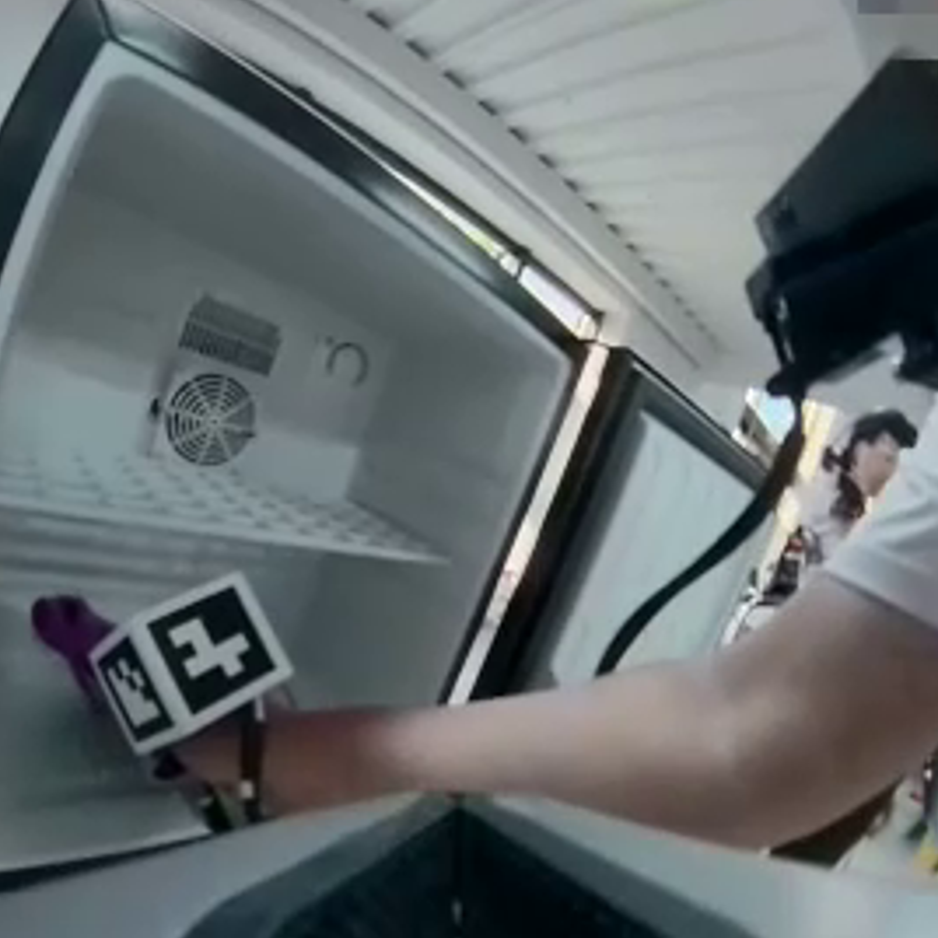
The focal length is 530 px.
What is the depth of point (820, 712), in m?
0.201
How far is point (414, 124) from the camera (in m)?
2.208
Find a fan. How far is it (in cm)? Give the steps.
Location: (208, 407)
Endpoints: (162, 420), (257, 420)
Size in the image = 257 - 162 = 95 px
True size ≈ 7.7 cm
Depth = focal length × true size / size in the image = 530 × 7.7 / 95 = 43.0 cm
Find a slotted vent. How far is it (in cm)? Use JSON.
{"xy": [222, 334], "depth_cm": 38.4}
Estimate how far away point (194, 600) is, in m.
0.252
